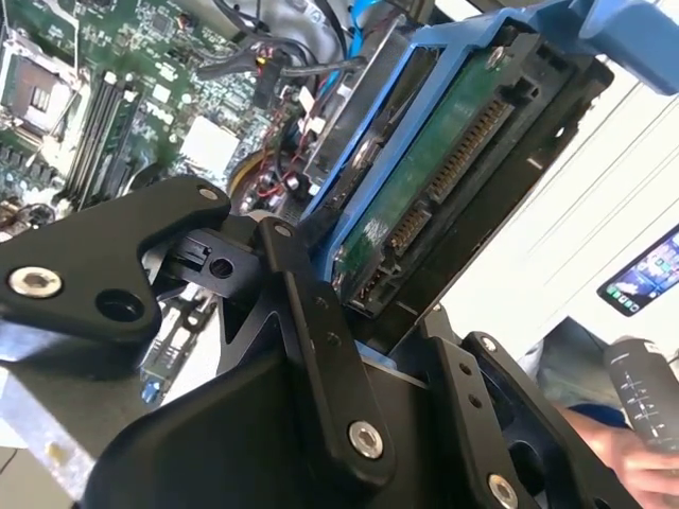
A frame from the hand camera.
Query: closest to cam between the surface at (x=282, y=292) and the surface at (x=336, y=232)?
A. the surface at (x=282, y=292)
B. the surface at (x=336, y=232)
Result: A
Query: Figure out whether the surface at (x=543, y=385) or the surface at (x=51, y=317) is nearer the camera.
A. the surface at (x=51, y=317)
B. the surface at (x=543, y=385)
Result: A
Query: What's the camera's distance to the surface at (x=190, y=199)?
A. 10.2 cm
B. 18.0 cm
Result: A
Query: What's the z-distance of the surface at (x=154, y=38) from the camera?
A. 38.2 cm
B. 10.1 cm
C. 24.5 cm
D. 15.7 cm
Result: A
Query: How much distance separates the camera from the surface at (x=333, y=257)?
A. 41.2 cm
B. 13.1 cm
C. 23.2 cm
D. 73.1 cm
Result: B
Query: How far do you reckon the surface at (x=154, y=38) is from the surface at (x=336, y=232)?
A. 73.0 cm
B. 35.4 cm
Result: B
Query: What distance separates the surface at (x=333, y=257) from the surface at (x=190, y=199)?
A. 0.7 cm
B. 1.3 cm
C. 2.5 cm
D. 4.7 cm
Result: D
